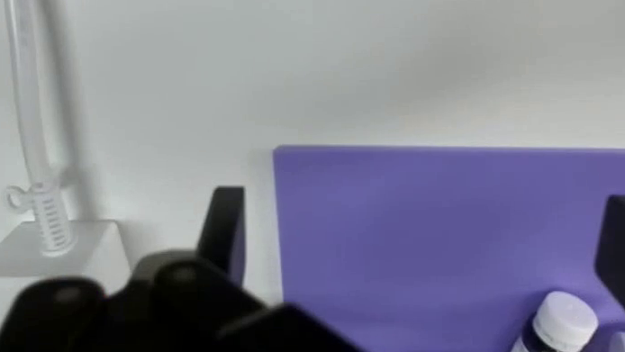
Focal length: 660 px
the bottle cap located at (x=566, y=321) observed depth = 27.7 centimetres
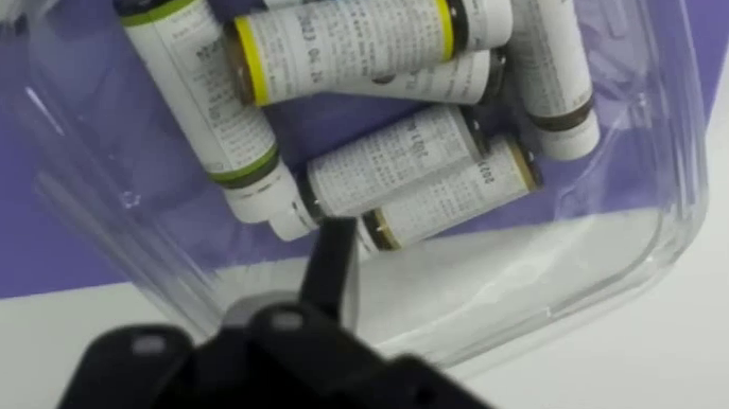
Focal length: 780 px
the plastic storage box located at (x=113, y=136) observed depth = 26.9 centimetres
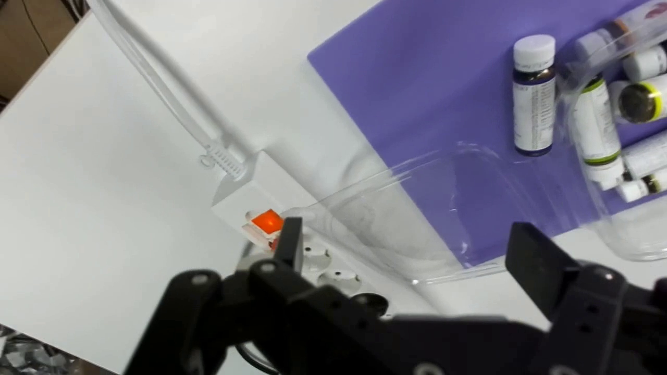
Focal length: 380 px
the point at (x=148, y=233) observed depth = 36.3 centimetres
